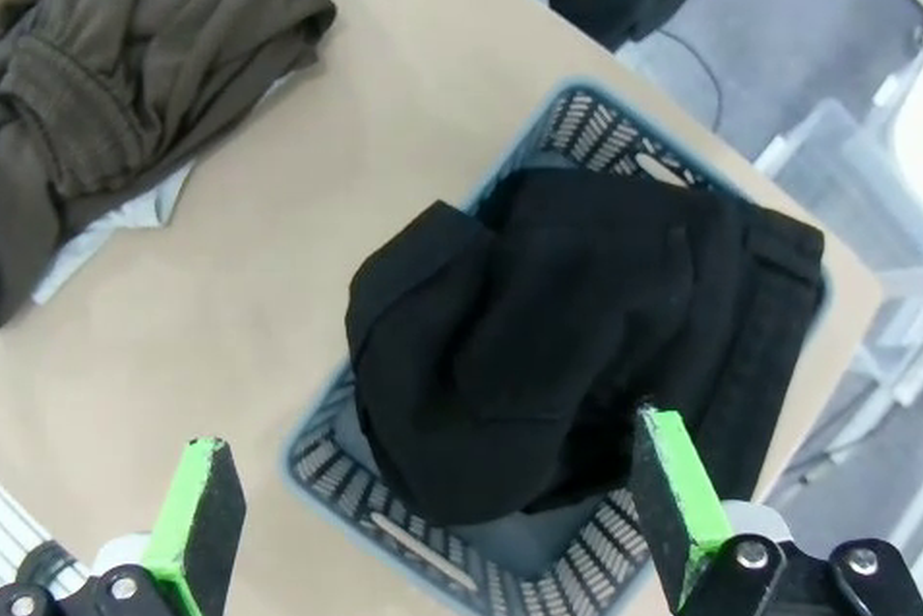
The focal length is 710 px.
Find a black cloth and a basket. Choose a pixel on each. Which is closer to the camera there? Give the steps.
Black cloth: pixel (513, 332), depth ≈ 35.6 cm
Basket: pixel (552, 599), depth ≈ 45.6 cm
Compare the depths: 35.6 < 45.6
Closer: black cloth
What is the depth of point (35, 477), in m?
0.489
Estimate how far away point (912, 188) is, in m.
0.563
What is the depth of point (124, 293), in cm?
50.7
